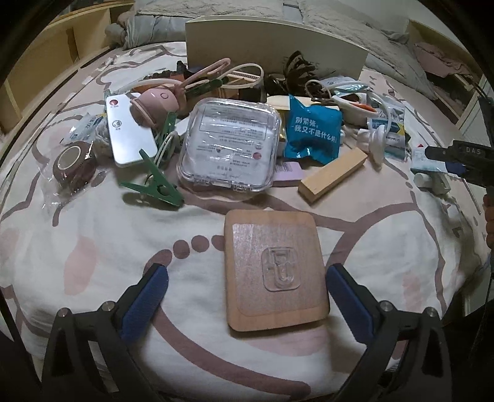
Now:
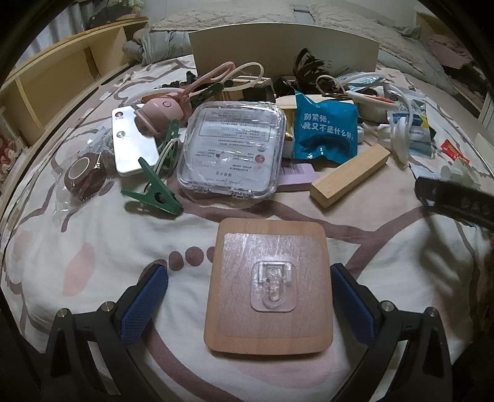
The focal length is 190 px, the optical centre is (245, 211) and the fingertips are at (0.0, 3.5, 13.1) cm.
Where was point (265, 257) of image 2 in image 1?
[271, 244]
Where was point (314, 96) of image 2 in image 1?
[303, 100]
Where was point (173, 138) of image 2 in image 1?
[172, 131]
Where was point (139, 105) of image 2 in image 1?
[134, 94]
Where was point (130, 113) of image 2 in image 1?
[125, 102]
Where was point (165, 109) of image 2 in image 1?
[163, 101]
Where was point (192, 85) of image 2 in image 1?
[189, 78]
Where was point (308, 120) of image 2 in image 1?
[299, 123]
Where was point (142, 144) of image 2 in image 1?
[139, 134]
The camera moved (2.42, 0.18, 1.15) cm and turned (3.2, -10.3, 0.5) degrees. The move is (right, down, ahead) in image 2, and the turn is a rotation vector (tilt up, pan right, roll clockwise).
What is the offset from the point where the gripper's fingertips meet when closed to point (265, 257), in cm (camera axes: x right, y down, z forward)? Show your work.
In image 1: (271, 244)
Lens distortion: small
With the camera's turn undone = (271, 244) rotated by (-3.2, 10.3, -0.5) degrees = (308, 256)
Shift in x = 308 - 265 = 43 px
Pixels from centre = 308 - 245 = 63 px
Depth = (focal length · move right - pixels from centre · move ahead) / shift = (190 · 2.42 - 63 · 1.15) / 43 = (459.8 - 72.45) / 43 = 387.35 / 43 = 9.0 cm
Right of the camera = (x - centre x) · depth / focal length = (265 - 245) · 9.0 / 190 = 0.9 cm
Down from the camera = (y - centre y) · depth / focal length = (257 - 211) · 9.0 / 190 = 2.2 cm
Offset = (right, down, depth) - fingertips = (0.9, 2.2, 9.0) - (0.0, 3.5, 13.1) = (0.9, -1.3, -4.1) cm
Between the fingers? no
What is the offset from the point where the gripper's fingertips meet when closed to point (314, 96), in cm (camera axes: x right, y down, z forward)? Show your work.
In image 1: (303, 100)
Lens distortion: too large to triangulate
Estimated depth ≈ 16.0 cm
Right of the camera ≈ 7.1 cm
Down from the camera ≈ -11.8 cm
Offset = (right, down, depth) - fingertips = (7.1, -11.8, 16.0) - (0.0, 3.5, 13.1) = (7.1, -15.3, 2.9) cm
Between the fingers? no
